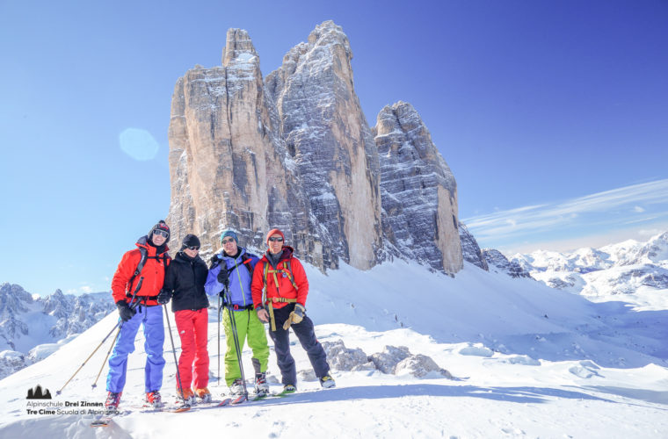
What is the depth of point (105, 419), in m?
3.430
